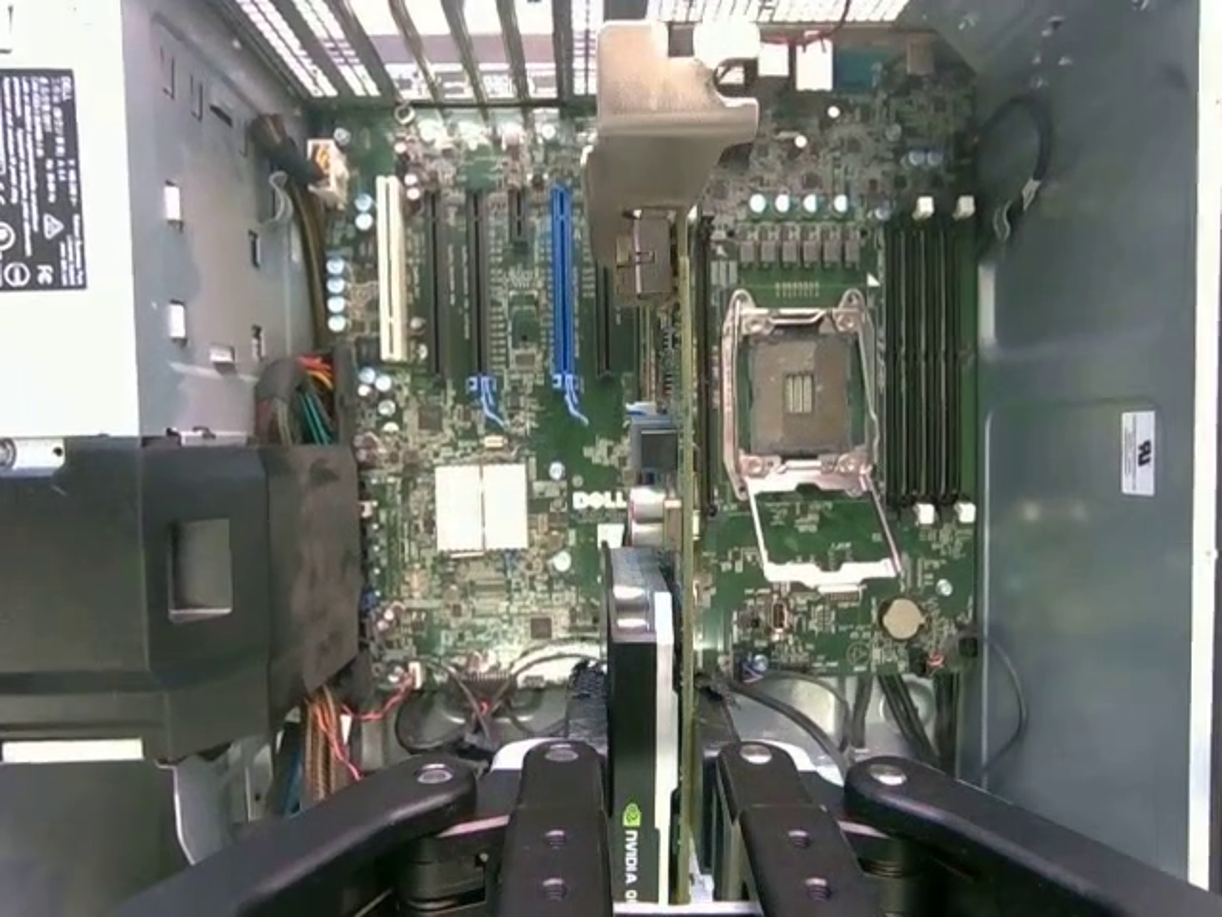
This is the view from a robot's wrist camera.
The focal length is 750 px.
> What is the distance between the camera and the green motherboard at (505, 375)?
roughly 37 centimeters
